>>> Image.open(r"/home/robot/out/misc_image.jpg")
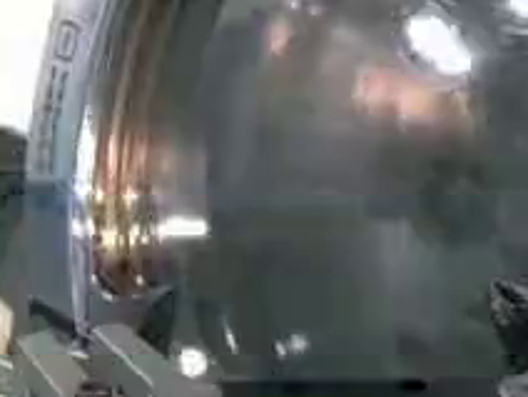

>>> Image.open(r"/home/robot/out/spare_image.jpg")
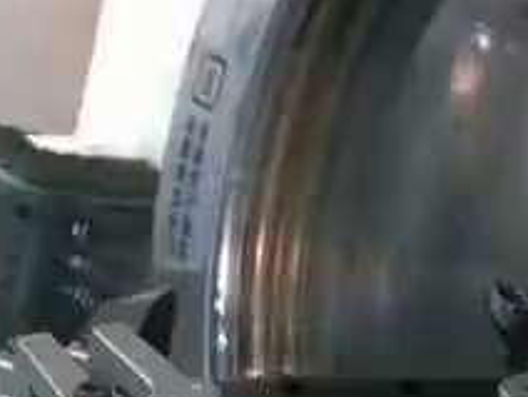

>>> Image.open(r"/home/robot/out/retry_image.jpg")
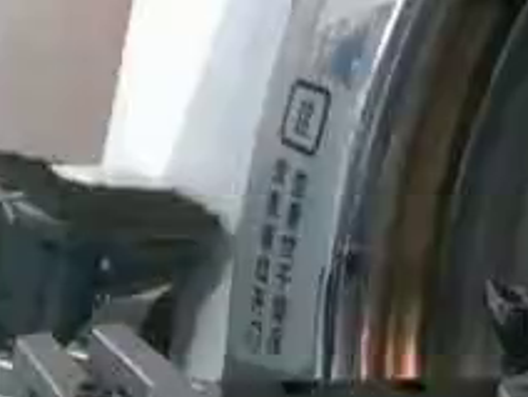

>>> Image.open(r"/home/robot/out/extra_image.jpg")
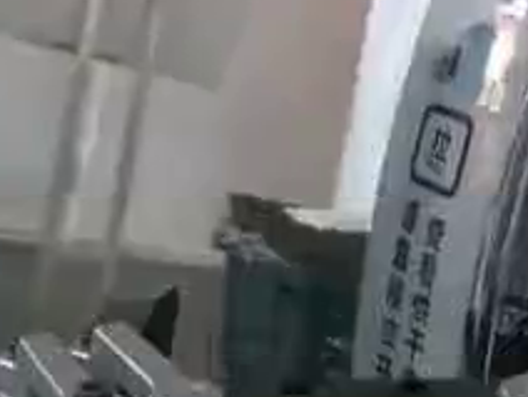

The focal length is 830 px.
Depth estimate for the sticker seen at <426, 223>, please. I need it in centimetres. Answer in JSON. {"answer_cm": 24.1}
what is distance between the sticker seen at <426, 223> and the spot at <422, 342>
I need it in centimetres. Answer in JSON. {"answer_cm": 3.4}
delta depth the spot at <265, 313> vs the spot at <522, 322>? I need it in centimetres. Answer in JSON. {"answer_cm": 151.3}
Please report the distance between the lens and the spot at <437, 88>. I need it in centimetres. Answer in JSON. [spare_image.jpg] {"answer_cm": 34.0}
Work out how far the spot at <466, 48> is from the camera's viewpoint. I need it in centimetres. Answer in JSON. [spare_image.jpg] {"answer_cm": 33.3}
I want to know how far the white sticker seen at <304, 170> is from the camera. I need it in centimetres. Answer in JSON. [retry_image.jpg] {"answer_cm": 27.0}
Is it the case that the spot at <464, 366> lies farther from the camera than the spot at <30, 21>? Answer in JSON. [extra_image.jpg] {"answer": false}
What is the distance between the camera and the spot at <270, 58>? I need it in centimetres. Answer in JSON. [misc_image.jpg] {"answer_cm": 46.5}
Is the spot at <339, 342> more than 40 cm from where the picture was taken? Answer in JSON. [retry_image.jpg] {"answer": false}
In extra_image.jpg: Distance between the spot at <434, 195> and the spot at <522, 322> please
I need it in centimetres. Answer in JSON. {"answer_cm": 4.3}
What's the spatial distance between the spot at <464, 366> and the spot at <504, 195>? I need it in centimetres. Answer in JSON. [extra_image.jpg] {"answer_cm": 4.9}
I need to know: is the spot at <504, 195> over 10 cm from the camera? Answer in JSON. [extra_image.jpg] {"answer": true}
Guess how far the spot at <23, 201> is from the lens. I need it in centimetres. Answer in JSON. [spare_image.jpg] {"answer_cm": 166.3}
